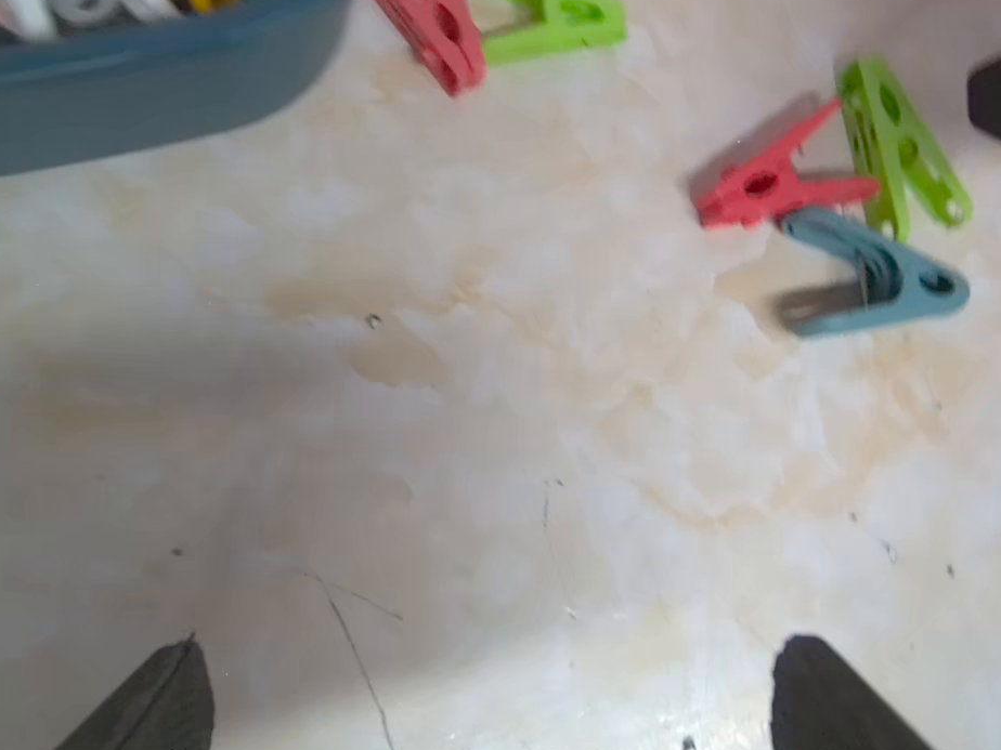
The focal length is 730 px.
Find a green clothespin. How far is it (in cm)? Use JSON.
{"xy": [895, 148], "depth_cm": 22.1}
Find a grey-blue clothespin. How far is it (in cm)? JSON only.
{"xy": [917, 288], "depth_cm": 20.6}
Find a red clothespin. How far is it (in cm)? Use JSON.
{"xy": [425, 9], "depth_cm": 19.4}
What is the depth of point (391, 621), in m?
0.171
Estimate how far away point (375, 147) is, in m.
0.196
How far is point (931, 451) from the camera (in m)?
0.212
